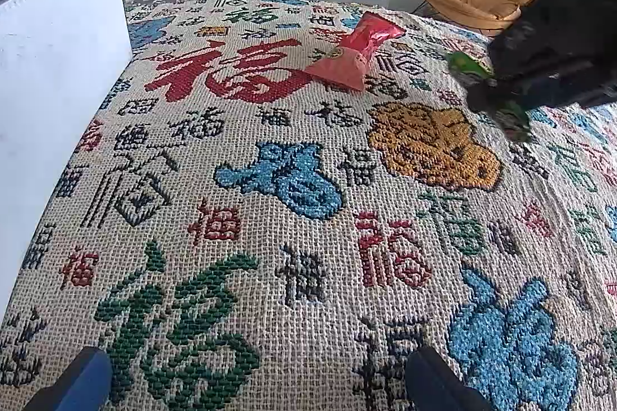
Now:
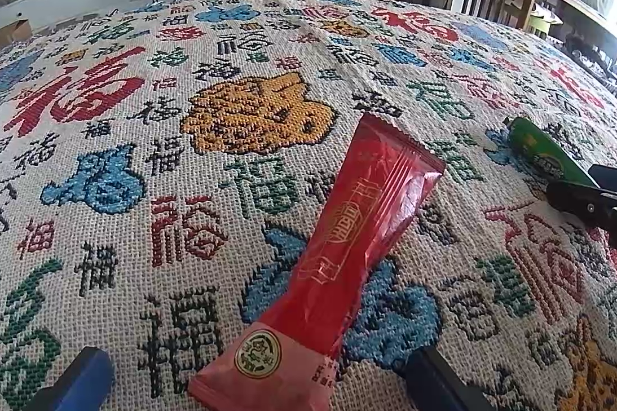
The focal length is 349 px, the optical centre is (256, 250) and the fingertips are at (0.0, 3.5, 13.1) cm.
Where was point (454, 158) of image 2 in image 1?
[586, 230]
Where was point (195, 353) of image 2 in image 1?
[406, 383]
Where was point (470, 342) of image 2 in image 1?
[593, 397]
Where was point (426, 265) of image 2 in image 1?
[572, 326]
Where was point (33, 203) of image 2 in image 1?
[204, 181]
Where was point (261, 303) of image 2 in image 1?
[463, 340]
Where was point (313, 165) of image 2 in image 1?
[491, 213]
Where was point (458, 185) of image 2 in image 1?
[590, 256]
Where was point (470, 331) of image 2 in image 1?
[594, 388]
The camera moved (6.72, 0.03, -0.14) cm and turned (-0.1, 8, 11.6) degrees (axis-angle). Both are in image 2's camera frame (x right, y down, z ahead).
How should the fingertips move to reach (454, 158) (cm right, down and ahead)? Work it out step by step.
In image 1: (586, 230)
Lens distortion: too large to triangulate
Depth by eye ≈ 17.7 cm
Right of the camera ≈ 11.7 cm
Down from the camera ≈ -5.5 cm
From the fingertips = (right, down, depth) − fingertips = (11.7, -5.5, 17.7) − (0.0, 3.5, 13.1) = (11.7, -9.0, 4.6) cm
Between the fingers? no
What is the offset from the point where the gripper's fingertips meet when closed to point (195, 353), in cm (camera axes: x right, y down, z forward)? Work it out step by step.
In image 1: (406, 383)
Lens distortion: too large to triangulate
Depth by eye ≈ 11.5 cm
Right of the camera = (x − centre x) × depth / focal length = (195 − 256) × 11.5 / 349 = -2.0 cm
Down from the camera = (y − centre y) × depth / focal length = (353 − 250) × 11.5 / 349 = 3.4 cm
From the fingertips = (right, down, depth) − fingertips = (-2.0, 3.4, 11.5) − (0.0, 3.5, 13.1) = (-2.0, -0.1, -1.6) cm
Between the fingers? maybe
